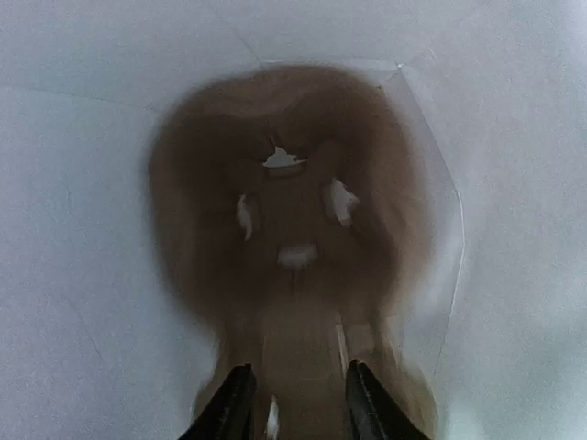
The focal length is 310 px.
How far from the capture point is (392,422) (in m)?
0.061
